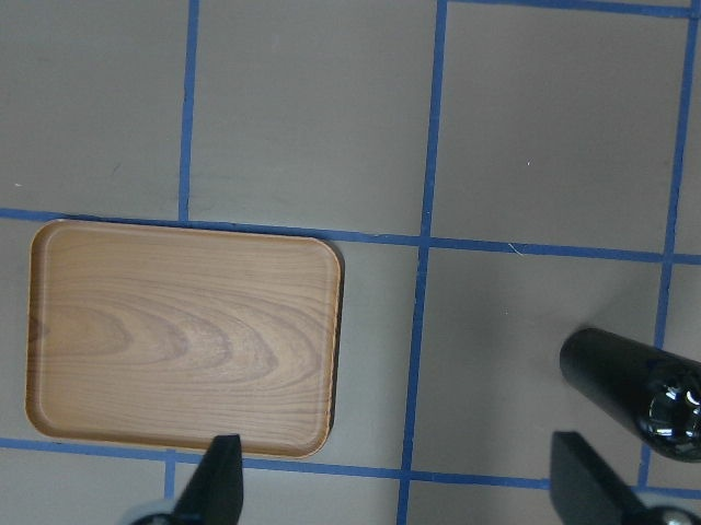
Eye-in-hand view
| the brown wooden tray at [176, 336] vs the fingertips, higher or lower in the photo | higher |
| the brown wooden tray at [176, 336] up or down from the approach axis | down |
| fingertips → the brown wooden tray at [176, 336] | 40.5 centimeters |
